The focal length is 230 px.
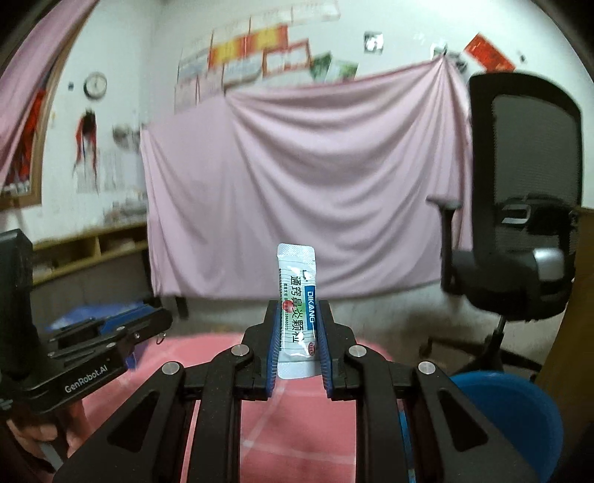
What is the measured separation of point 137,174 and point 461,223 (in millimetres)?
1983

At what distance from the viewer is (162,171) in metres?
1.15

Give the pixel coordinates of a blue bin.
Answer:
(520, 412)

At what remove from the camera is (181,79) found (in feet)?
3.54

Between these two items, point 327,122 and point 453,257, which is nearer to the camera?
point 453,257

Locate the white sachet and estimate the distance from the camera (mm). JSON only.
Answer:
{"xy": [297, 297], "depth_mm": 120}

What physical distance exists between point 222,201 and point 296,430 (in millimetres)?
1109

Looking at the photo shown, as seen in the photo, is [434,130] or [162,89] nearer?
[434,130]

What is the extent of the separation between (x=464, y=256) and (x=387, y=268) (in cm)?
46.0

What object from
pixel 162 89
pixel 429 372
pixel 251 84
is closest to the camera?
pixel 429 372

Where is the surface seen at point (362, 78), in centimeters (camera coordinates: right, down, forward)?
(31.9, -80.2, 83.0)

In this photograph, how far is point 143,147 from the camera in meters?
1.10

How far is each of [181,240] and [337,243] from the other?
861 millimetres

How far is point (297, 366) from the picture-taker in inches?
4.02

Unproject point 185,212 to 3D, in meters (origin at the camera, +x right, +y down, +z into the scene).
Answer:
(-0.619, -0.200, 1.173)

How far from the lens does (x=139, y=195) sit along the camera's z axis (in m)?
1.22

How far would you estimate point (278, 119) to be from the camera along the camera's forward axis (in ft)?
3.23

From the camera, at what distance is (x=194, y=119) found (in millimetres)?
1078

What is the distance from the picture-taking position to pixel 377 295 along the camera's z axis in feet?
3.48
